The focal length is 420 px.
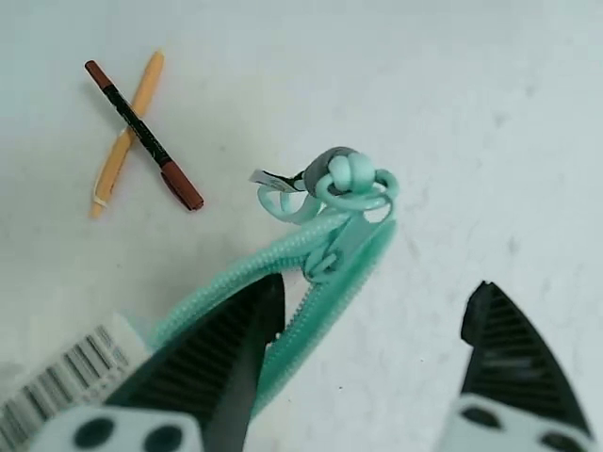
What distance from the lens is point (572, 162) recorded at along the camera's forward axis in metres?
0.32

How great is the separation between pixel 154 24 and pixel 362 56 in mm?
172

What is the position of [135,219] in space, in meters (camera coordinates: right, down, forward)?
(-0.133, -0.005, 0.325)

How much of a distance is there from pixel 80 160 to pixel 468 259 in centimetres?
30.7

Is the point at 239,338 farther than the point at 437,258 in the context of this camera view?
No

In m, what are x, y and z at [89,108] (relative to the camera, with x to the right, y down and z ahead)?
(-0.175, -0.094, 0.340)

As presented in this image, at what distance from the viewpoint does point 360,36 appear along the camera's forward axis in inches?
13.41

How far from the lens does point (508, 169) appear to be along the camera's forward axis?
0.32 m

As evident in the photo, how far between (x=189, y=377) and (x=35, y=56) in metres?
0.37

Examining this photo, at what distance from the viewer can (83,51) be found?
34.7cm

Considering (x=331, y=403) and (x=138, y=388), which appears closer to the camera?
(x=138, y=388)

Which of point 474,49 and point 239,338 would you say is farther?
point 474,49

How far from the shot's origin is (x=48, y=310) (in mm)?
317

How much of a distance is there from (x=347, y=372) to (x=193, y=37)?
28.8cm

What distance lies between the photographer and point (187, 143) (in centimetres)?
33.3

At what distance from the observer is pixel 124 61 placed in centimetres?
34.5

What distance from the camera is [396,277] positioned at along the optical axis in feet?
1.03
